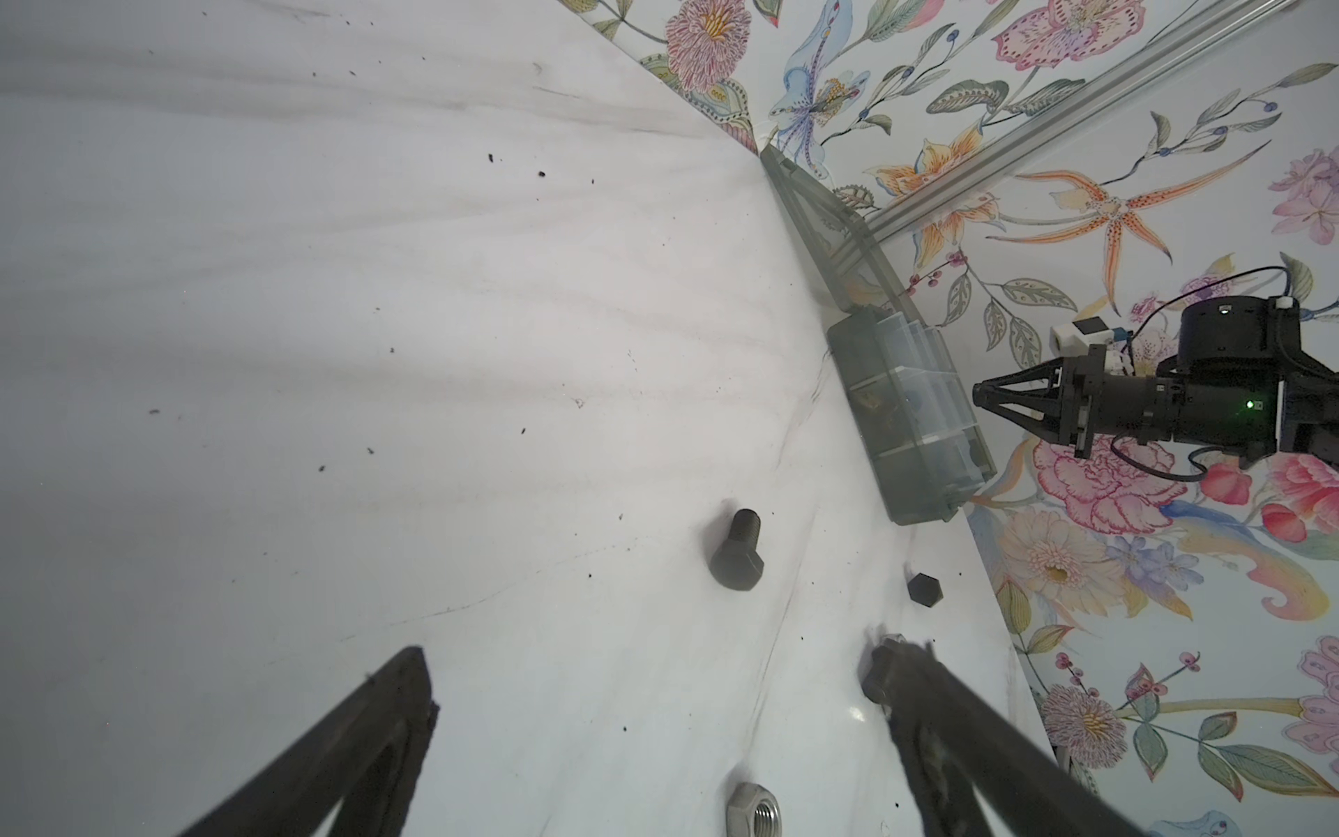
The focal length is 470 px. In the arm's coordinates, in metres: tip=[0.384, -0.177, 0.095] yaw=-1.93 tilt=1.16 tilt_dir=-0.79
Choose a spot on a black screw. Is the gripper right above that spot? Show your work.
Black screw: at (736, 565)
Going straight down, the gripper lands at: (468, 686)
Offset right in the picture ≈ 0.120 m
Offset up in the picture ≈ 0.049 m
Picture right, in the arm's axes = (cos(yaw), sin(yaw)) = (cos(-1.93), sin(-1.93)) = (-0.352, -0.936)
Picture up, in the arm's axes = (-sin(yaw), cos(yaw)) = (0.936, -0.352)
Move = offset right * picture right + offset up * picture up = 0.120 * (-0.352, -0.936) + 0.049 * (0.936, -0.352) = (0.004, -0.130) m
Target = tip + move = (0.384, -0.177) + (0.004, -0.130) = (0.388, -0.307) m
Length of the move = sqrt(0.004^2 + (-0.130)^2) = 0.130 m
Lined up (within 0.02 m)? 0.130 >= 0.02, so no
